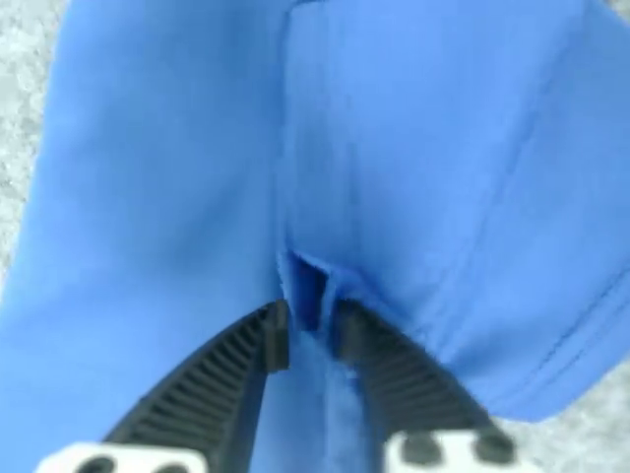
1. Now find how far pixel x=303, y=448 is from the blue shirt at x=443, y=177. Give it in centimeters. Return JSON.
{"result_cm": 9.1}
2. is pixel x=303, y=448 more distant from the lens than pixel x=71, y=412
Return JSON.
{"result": false}
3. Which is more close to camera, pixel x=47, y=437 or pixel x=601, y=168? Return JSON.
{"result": "pixel x=601, y=168"}
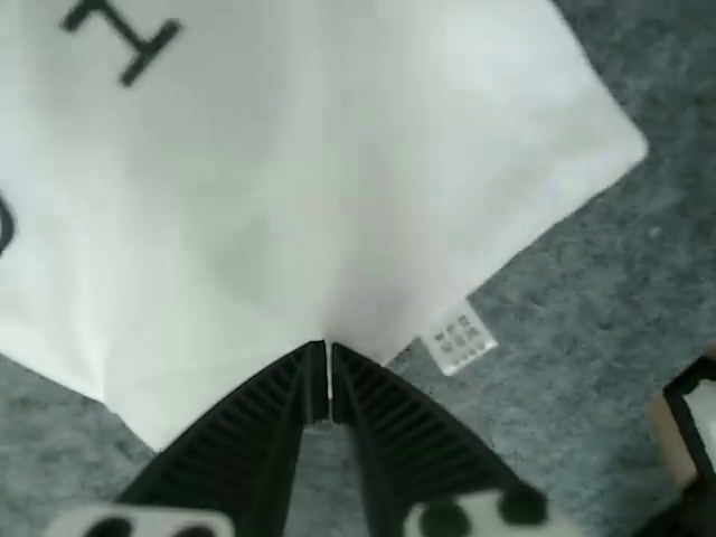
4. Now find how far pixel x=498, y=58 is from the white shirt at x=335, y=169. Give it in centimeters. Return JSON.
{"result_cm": 4.8}
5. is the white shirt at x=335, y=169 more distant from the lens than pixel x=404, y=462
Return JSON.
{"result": true}
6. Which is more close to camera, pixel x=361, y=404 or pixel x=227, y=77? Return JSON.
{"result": "pixel x=361, y=404"}
